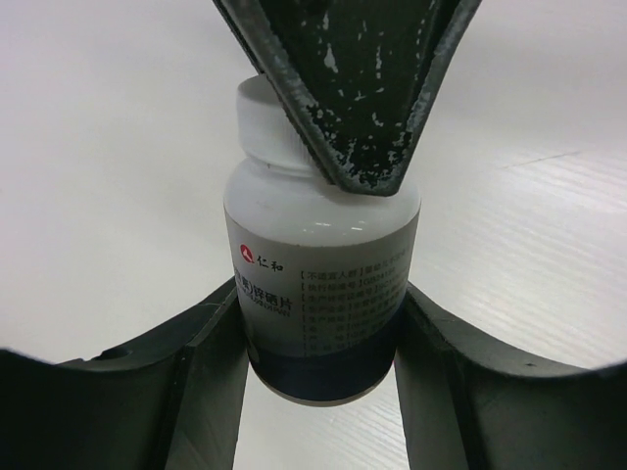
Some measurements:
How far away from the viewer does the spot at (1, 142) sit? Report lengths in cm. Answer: 35.7
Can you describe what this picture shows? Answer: A white bottle with a grey label bearing Chinese text is seen among dark gripper fingers, against a plain pale surface.
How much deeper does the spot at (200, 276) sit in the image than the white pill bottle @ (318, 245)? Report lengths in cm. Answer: 21.3
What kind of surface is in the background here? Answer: A plain, pale whitish surface
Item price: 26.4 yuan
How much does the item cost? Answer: 26.4 yuan
